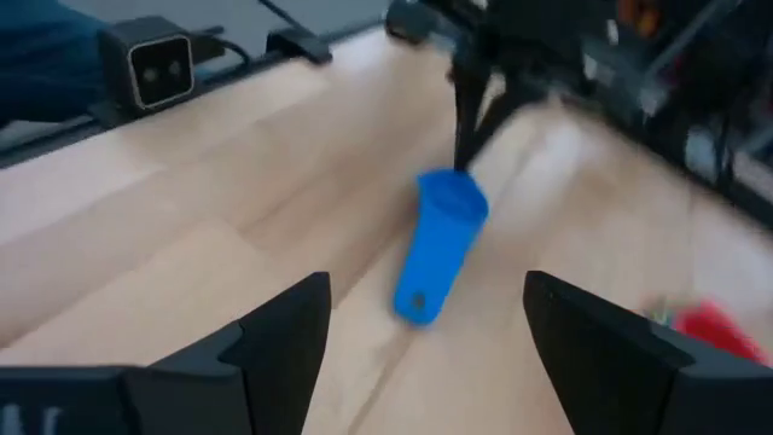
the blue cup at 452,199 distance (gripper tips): 0.179 m.
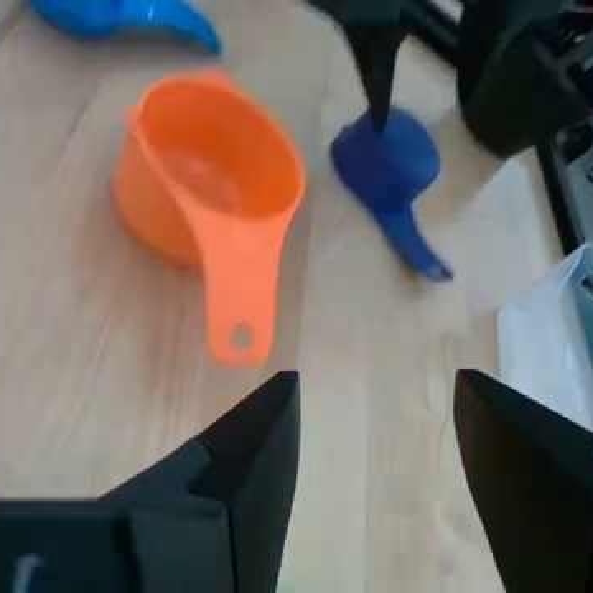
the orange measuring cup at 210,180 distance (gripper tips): 0.207 m.
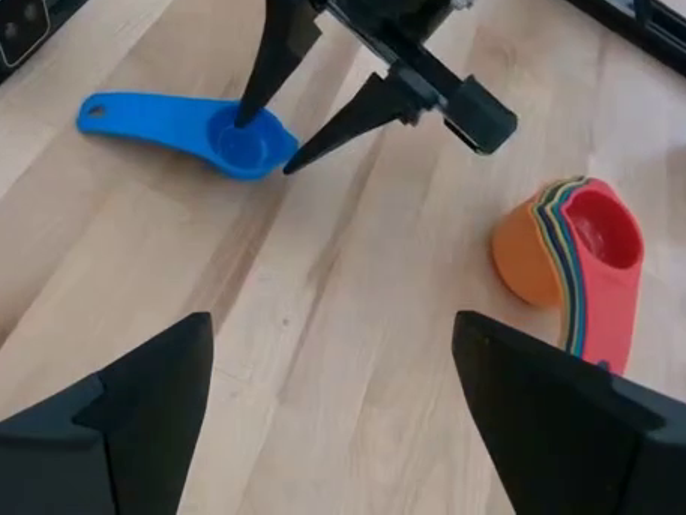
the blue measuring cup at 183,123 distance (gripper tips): 0.213 m.
